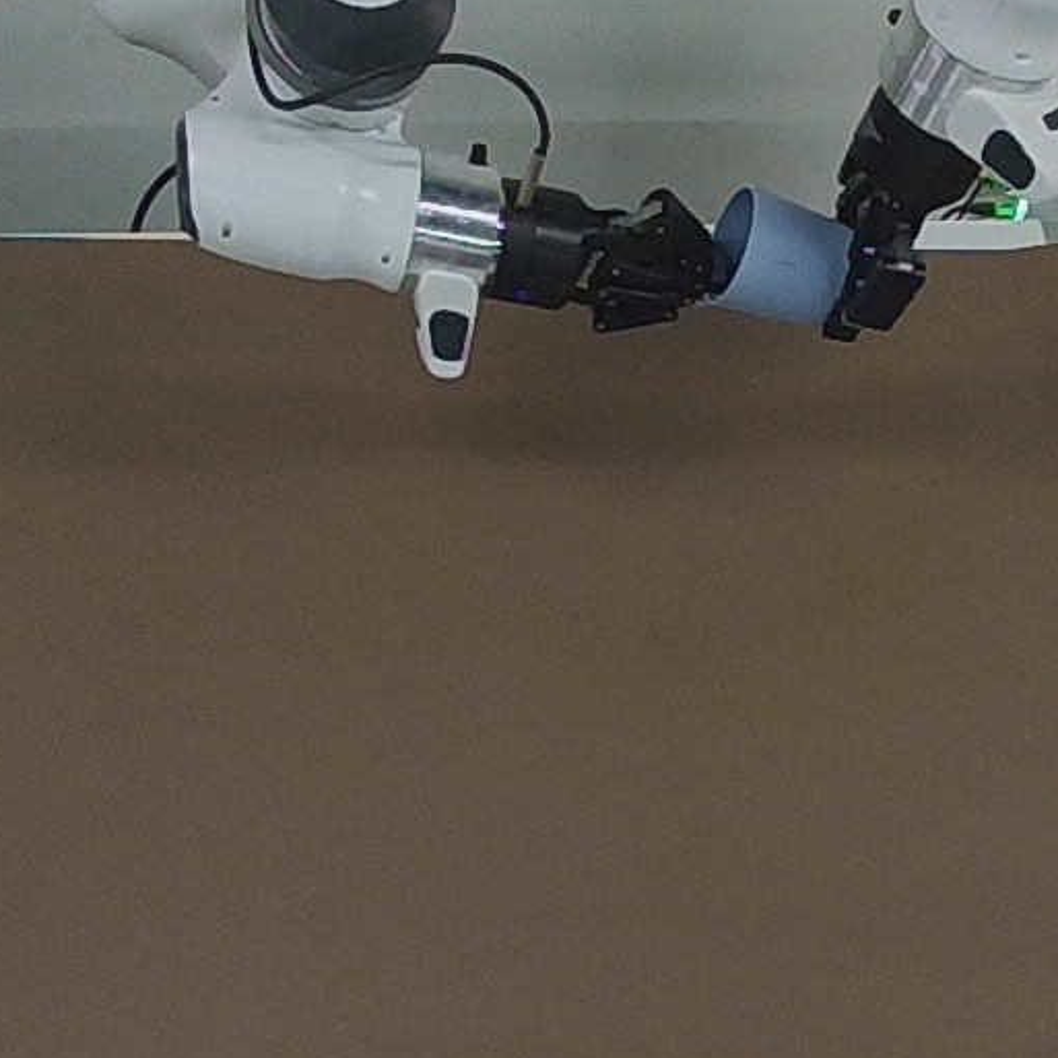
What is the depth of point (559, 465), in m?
1.085
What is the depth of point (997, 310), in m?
1.201
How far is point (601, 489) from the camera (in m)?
1.073
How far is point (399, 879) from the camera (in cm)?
87.7
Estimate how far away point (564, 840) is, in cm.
89.7
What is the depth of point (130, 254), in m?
1.217
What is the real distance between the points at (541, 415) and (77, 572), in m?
0.397
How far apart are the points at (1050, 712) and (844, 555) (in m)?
0.202
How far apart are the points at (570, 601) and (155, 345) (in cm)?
47.0
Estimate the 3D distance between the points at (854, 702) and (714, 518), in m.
0.197
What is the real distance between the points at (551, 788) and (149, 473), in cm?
45.2
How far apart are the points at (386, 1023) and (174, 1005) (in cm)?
13.9
